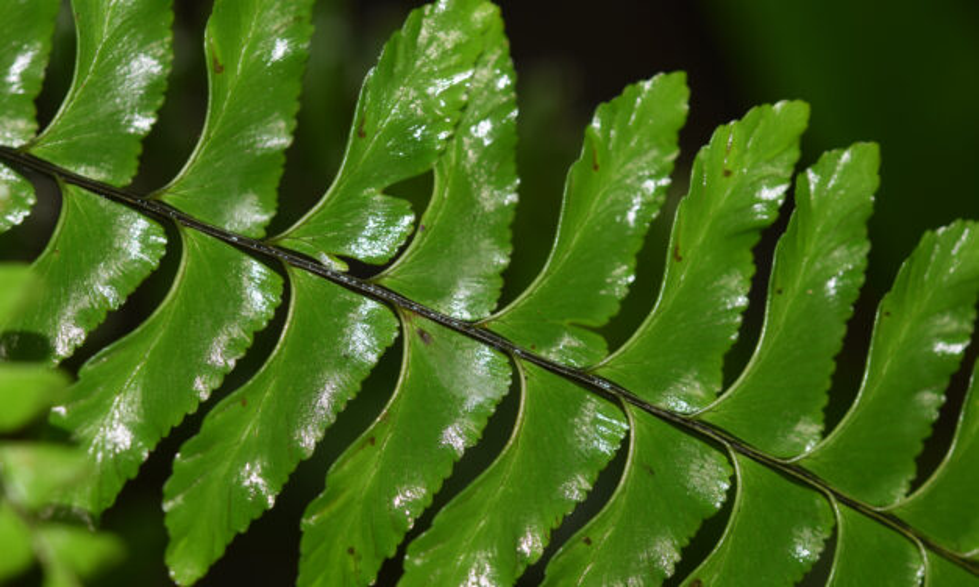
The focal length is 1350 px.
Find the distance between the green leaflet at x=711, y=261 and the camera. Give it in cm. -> ~10.1 cm
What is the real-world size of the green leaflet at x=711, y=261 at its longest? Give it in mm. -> ~24 mm
